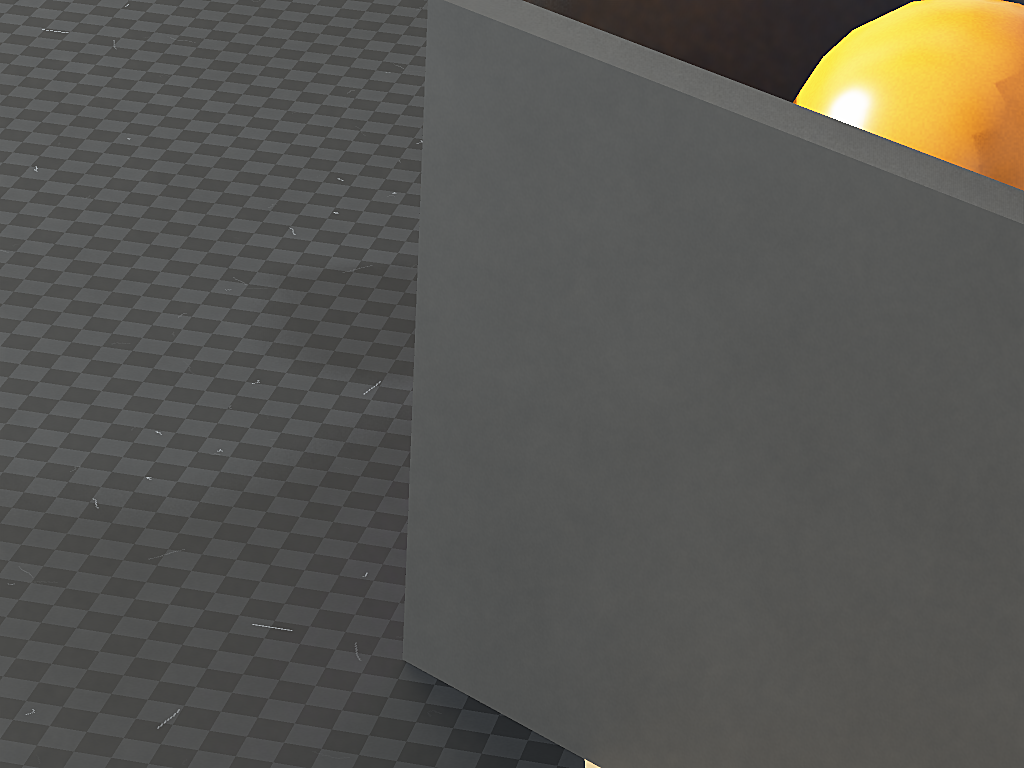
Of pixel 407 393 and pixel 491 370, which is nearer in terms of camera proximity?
pixel 491 370

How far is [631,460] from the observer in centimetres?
81.6

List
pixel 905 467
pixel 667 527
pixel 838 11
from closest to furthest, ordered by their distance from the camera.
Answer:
1. pixel 905 467
2. pixel 667 527
3. pixel 838 11

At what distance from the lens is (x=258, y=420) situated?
1.01m

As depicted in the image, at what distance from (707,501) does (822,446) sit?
39mm

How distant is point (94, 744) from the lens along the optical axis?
853mm

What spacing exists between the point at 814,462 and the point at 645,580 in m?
0.06

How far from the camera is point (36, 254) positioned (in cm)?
109.7

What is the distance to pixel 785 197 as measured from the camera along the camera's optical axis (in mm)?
761

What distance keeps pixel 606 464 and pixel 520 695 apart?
0.239 ft

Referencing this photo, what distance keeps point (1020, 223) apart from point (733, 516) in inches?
4.41

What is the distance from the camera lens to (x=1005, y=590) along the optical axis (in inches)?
29.48

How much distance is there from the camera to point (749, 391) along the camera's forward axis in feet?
2.57

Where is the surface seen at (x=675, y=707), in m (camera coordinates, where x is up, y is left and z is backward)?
(-0.072, -0.037, -0.829)

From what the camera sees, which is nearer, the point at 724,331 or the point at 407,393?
the point at 724,331

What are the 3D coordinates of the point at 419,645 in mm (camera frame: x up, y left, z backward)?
(-63, 22, -887)

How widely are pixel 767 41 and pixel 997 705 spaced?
203 millimetres

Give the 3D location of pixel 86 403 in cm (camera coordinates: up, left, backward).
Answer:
(-0.5, 11.6, -101.0)

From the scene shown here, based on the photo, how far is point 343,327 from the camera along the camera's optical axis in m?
1.06

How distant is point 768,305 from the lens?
0.77 metres

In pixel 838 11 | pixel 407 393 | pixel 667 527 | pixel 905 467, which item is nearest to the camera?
pixel 905 467

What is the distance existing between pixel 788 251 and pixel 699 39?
122mm
